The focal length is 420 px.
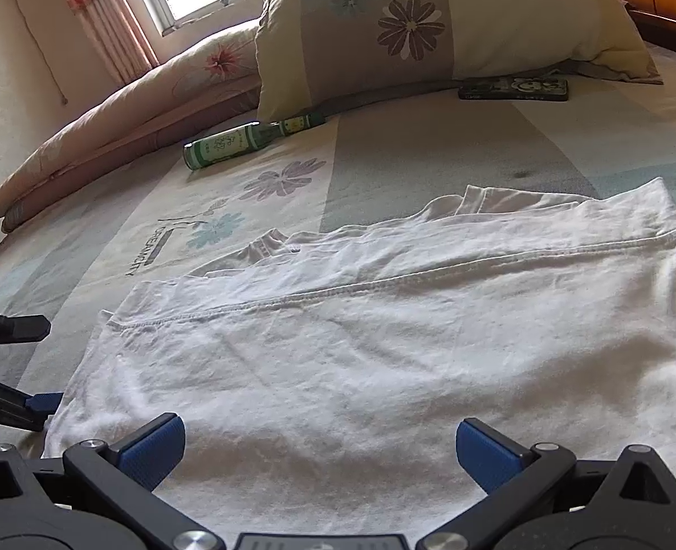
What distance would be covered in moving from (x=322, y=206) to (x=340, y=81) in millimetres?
329

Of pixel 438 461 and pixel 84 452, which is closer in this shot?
pixel 84 452

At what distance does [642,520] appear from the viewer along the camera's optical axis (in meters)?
0.049

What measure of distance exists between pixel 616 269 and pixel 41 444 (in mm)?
444

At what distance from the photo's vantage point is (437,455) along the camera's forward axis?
175mm

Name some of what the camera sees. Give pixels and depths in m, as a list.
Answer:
- floral bed sheet (508, 140): 0.415 m
- rolled quilt (120, 124): 0.948 m
- white garment (394, 341): 0.236 m
- flowered pillow (422, 15): 0.555 m
- green bottle (227, 147): 0.663 m
- dark flat case (513, 89): 0.523 m

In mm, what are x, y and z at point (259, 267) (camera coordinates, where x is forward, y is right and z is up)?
(354, -66, 7)

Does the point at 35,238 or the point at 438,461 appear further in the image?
the point at 35,238

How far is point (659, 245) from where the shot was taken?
0.217 meters

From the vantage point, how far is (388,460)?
0.594 ft

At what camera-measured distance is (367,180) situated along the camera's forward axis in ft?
1.428

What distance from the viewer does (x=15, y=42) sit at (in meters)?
1.751

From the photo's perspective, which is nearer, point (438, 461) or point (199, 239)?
point (438, 461)

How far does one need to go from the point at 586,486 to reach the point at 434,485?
0.344ft

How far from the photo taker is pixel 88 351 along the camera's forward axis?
33.2 cm

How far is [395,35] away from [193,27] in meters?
2.263

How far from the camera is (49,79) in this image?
2.049 metres

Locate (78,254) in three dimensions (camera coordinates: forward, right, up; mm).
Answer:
(598, -418, 44)
